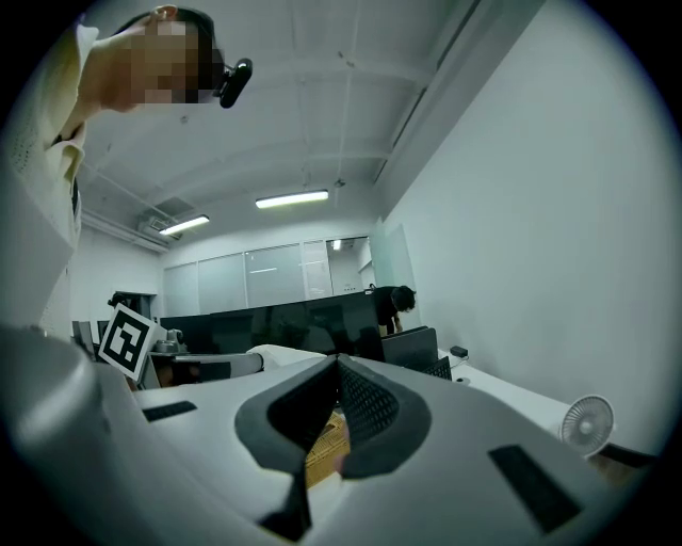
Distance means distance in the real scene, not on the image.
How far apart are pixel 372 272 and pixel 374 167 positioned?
2.152 meters

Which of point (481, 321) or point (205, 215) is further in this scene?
point (205, 215)

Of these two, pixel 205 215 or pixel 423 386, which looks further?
pixel 205 215

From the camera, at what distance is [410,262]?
2.174 meters

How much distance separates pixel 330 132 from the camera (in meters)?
1.949

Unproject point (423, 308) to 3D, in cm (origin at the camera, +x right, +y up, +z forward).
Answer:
(107.8, -44.9, 193.6)

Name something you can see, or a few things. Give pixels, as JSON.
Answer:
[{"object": "box", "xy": [323, 449]}]

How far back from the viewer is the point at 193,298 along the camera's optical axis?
255.4 cm

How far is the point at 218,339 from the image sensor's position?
47.0cm

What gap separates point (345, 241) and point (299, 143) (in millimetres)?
1887

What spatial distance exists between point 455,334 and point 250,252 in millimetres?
3349

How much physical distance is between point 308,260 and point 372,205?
1.719m

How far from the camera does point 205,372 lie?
0.132 m

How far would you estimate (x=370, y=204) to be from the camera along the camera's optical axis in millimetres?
3119

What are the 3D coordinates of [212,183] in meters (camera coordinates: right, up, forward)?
(-2.343, 1.654, 2.256)

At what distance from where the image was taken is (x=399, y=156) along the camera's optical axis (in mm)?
2204

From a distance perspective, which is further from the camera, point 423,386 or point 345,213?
point 345,213

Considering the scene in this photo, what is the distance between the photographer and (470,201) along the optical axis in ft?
3.514
